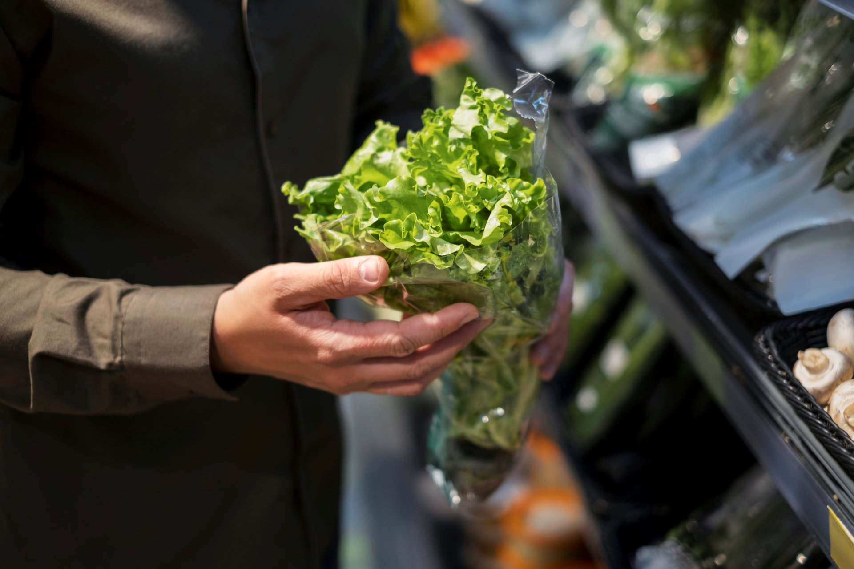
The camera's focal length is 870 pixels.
Seen from the camera, point (256,459) lies at a depth of 81.7 centimeters.
The z-distance from the camera to the shirt cuff at (171,342) is 62.9 centimeters.
The depth of the crinkled plastic film at (498,296) is 58.8 centimeters.
